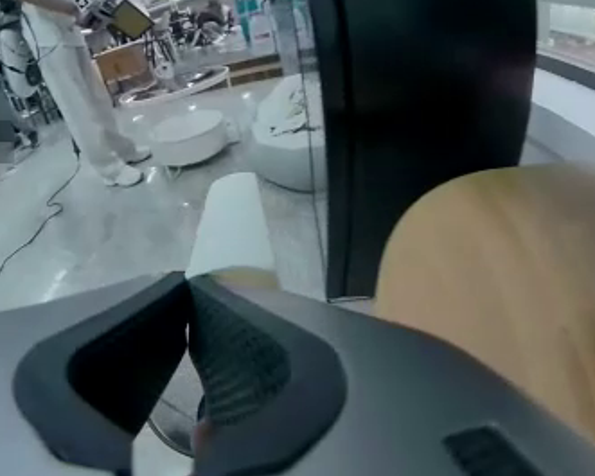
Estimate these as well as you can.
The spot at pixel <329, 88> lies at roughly 37.9 cm from the camera.
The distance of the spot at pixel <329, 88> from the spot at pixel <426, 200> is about 20.3 cm.
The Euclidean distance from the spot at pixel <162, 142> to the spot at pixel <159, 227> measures 47.2 cm.
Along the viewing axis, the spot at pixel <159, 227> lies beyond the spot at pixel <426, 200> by 66.4 cm.
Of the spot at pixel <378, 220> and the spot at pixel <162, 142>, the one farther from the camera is the spot at pixel <162, 142>.
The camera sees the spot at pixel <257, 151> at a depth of 111.6 cm.
